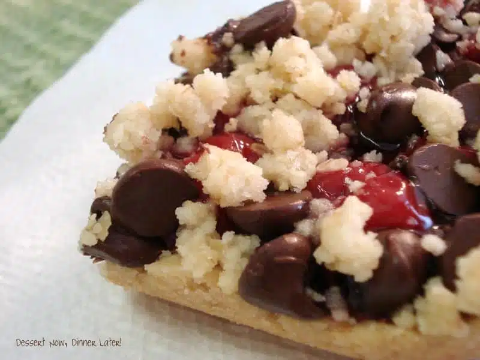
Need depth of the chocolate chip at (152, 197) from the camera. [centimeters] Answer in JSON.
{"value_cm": 11}
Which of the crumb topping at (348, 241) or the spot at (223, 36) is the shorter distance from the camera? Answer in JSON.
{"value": "crumb topping at (348, 241)"}
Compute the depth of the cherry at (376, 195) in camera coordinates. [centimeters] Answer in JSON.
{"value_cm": 11}
